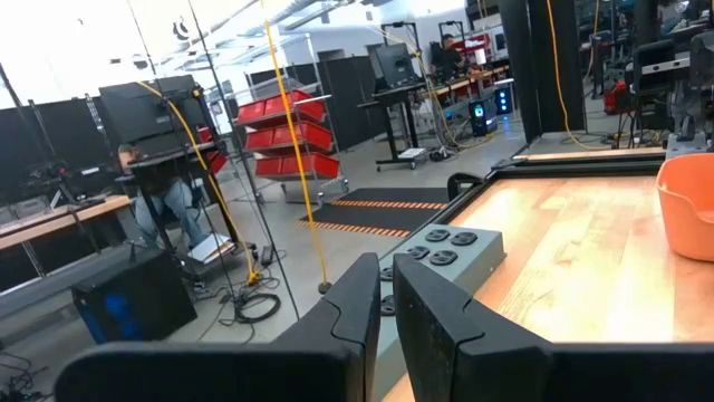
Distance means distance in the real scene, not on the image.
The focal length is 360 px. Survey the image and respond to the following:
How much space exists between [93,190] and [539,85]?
3.945 meters

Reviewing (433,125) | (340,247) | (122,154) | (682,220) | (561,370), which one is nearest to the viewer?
(561,370)

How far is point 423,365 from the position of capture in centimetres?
8.1

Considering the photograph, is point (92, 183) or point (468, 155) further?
point (468, 155)

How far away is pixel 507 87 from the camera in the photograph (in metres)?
5.052

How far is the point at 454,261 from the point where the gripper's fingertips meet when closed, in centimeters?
32.5

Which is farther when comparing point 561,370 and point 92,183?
point 92,183

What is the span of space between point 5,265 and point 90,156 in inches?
32.63

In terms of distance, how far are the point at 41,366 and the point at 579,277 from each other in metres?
2.909

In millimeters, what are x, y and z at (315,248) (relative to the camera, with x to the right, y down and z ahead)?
(-357, 347, 2894)

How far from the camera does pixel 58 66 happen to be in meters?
3.376

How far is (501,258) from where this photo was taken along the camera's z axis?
46.0 cm

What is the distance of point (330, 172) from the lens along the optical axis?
4050 mm

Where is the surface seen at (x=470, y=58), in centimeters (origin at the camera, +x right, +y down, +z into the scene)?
(146.0, -193.4, 475.8)

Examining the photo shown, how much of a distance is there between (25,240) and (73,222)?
0.229 metres

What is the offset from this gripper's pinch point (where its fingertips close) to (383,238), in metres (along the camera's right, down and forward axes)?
(0.168, 0.235, 2.650)

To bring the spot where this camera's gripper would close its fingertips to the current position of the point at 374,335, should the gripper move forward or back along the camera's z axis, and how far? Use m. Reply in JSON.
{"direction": "back", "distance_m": 0.033}

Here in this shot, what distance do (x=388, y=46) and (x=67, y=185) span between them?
136.08 inches

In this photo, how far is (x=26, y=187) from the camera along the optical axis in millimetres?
2145

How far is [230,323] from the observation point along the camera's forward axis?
2.139m

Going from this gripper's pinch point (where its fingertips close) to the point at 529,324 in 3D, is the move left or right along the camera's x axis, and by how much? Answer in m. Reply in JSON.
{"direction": "right", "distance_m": 0.153}

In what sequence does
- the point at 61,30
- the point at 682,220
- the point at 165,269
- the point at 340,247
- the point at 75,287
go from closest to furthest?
the point at 682,220 → the point at 75,287 → the point at 165,269 → the point at 340,247 → the point at 61,30

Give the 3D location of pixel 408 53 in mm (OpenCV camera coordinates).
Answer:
(602, -1864, 4423)

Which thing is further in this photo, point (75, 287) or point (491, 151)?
point (491, 151)

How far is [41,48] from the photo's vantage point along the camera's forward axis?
329.8 cm

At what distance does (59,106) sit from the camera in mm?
2274

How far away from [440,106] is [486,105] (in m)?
0.783
